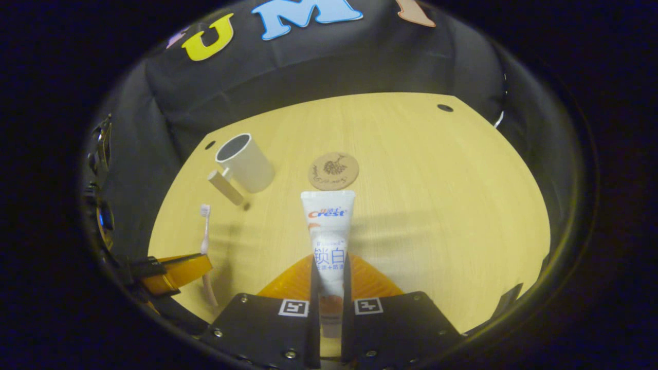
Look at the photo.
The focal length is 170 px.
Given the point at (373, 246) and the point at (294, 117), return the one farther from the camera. The point at (294, 117)
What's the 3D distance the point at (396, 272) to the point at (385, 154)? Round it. Approx. 0.19 m
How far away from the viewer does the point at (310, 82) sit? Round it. Approx. 0.44 m
